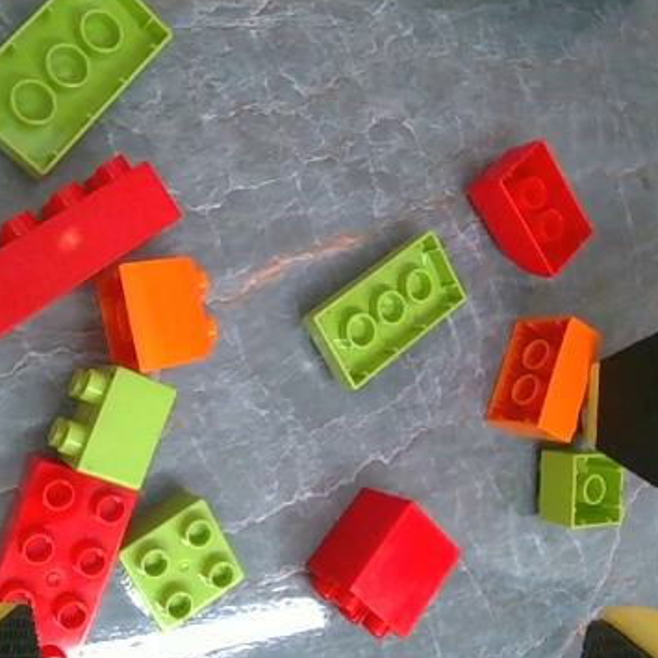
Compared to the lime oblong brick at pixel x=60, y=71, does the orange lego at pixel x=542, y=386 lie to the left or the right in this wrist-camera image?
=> Right.
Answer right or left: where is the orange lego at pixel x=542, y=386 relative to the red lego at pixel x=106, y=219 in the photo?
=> Right.
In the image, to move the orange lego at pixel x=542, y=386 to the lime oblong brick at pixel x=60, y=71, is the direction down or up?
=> Up.
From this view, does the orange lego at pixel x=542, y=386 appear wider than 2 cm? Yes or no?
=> Yes.
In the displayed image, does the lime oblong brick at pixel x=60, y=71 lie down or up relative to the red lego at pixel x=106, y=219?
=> Up.
